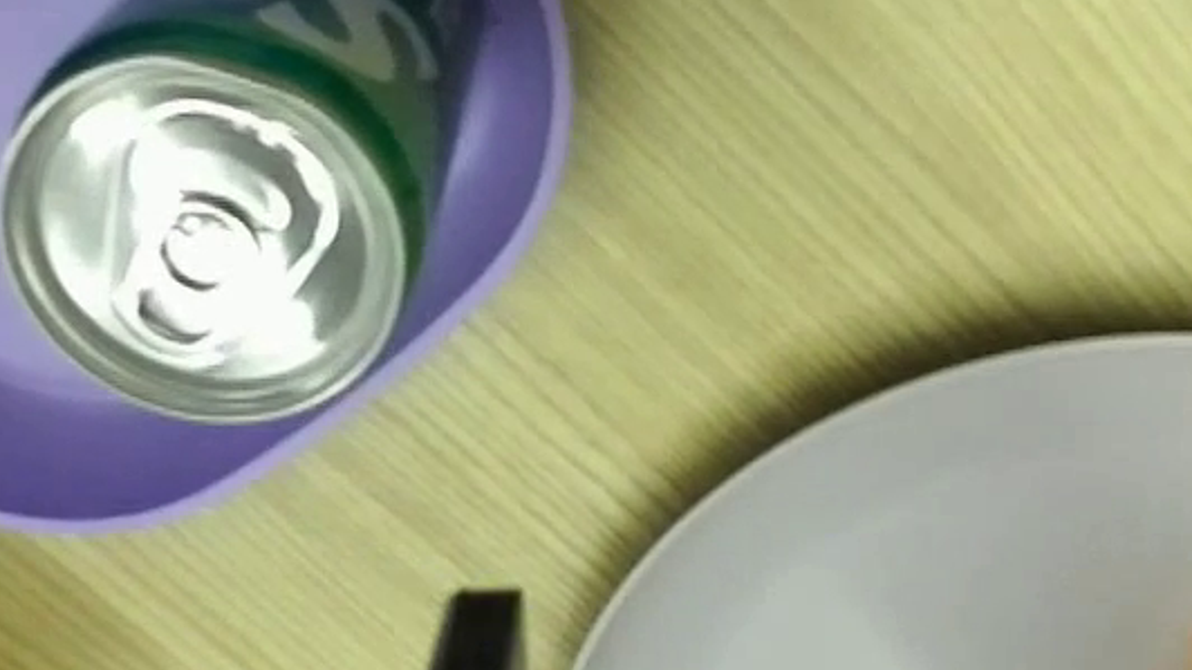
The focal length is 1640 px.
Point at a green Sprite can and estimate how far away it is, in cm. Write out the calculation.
Location: (231, 140)
Edges: (45, 82), (436, 190)
Size in pixels = sqrt((436 - 45)^2 + (190 - 82)^2) = 406 px
Physical size ≈ 5.1 cm
Depth = focal length * physical size / size in pixels = 1640 * 5.1 / 406 = 20.6 cm
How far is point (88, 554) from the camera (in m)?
0.382
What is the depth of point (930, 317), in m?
0.341
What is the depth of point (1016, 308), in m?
0.339
